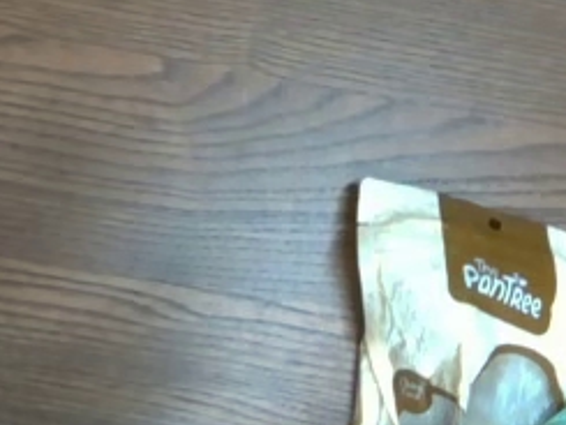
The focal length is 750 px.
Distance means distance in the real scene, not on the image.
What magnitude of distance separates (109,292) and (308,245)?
0.357 feet

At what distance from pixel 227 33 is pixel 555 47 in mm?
196

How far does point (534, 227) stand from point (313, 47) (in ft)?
0.519

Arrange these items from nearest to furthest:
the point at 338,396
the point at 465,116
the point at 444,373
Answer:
the point at 444,373, the point at 338,396, the point at 465,116

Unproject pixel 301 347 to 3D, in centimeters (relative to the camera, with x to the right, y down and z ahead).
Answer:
(0.8, 7.0, 40.7)

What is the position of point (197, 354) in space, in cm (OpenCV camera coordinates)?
(-4.6, 7.3, 39.7)

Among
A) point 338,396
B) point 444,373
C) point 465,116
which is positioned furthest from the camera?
point 465,116

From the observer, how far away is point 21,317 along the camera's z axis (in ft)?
1.252

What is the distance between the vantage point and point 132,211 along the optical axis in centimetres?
39.7

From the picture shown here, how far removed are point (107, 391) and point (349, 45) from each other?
0.757ft

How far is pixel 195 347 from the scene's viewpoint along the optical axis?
1.303 feet

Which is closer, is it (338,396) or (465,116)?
(338,396)

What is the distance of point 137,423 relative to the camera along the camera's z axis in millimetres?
388

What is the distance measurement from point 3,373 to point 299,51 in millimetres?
234

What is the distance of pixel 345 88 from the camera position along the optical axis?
42.6 centimetres

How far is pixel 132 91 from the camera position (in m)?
0.403

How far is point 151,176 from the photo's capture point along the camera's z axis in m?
0.401

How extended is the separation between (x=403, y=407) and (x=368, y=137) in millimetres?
143

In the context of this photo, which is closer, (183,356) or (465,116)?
(183,356)

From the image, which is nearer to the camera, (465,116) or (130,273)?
(130,273)

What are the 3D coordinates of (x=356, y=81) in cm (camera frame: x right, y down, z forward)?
(4.1, -7.5, 42.8)

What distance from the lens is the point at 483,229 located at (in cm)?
40.9

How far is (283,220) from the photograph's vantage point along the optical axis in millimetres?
412
